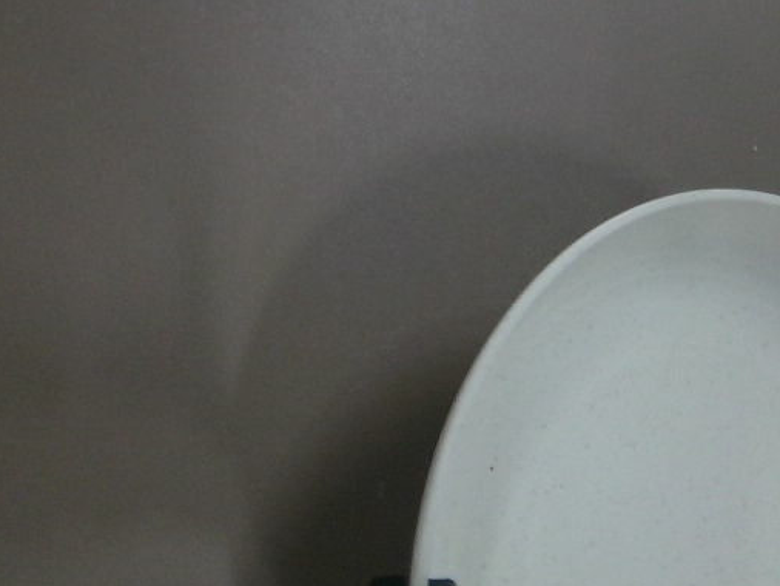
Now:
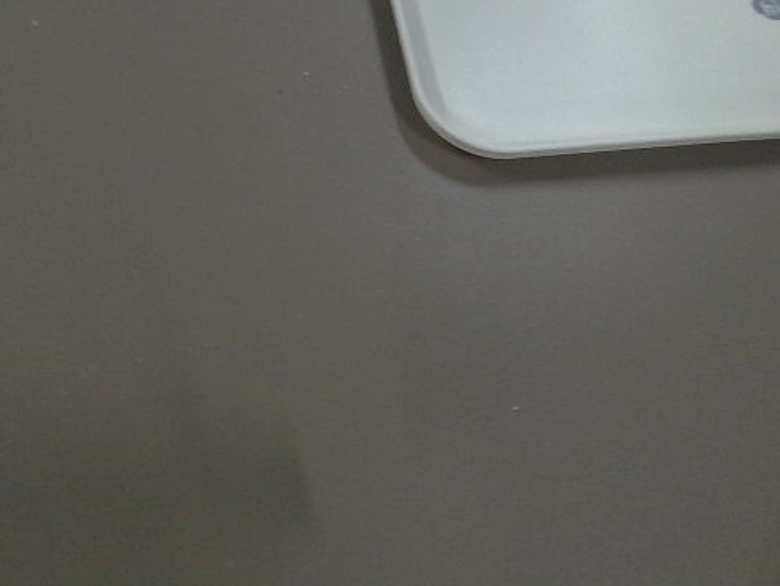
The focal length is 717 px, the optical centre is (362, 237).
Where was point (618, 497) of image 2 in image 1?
[268, 96]
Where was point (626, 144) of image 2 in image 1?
out of view
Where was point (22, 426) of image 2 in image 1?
out of view
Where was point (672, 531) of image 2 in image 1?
[315, 154]
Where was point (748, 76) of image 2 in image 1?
out of view
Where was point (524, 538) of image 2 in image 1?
[131, 87]
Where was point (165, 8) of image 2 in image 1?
out of view
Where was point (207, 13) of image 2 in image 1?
out of view
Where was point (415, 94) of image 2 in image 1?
out of view
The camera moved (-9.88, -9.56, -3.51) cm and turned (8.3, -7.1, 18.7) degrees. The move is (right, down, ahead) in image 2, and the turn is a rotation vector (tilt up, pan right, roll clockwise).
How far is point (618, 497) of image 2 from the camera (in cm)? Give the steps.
In image 1: (268, 96)
Lens distortion: small
Without the rotation = (268, 96) rotated by (-8.3, 7.1, -18.7) degrees = (334, 223)
Shift in x = 334 − 618 = -284 px
Pixels from centre = 334 − 362 = -28 px
Depth = (focal length × move right − pixels from centre × move ahead) / shift = (717 × (-9.88) − (-28) × (-3.51)) / (-284) = (-7083.96 − 98.28) / (-284) = -7182.24 / (-284) = 25.3 cm
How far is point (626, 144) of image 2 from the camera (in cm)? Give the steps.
In image 1: out of view, so can't triangulate
Depth by eye ≈ 30.6 cm
